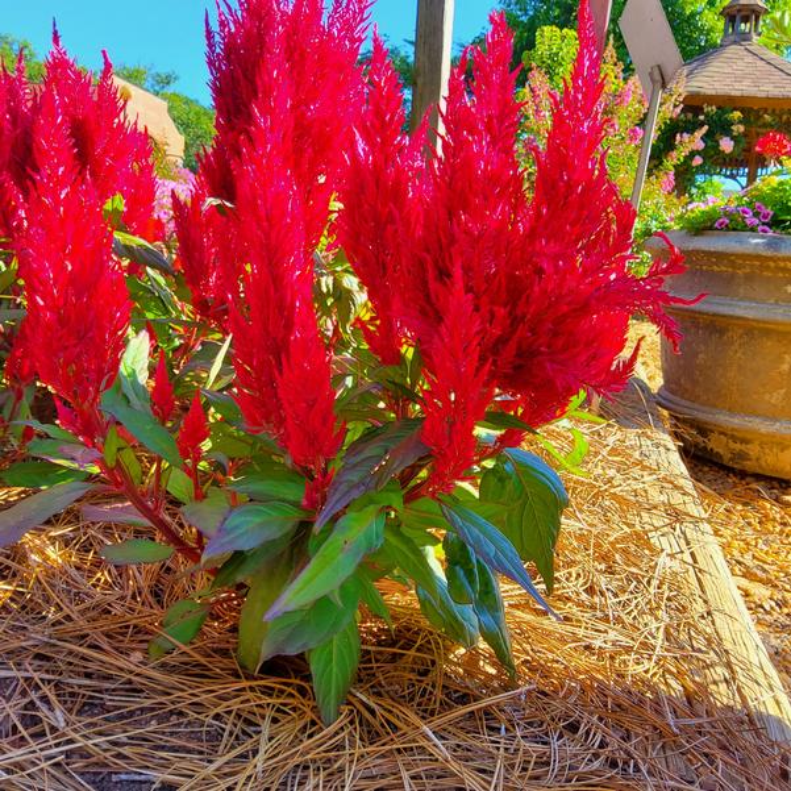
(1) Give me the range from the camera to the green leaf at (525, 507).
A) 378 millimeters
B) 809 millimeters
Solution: B
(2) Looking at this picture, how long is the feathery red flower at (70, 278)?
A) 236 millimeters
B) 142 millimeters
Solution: A
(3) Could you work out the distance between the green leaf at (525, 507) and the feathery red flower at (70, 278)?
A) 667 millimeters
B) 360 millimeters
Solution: B
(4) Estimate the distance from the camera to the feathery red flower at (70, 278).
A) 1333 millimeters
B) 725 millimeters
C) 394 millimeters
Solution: B
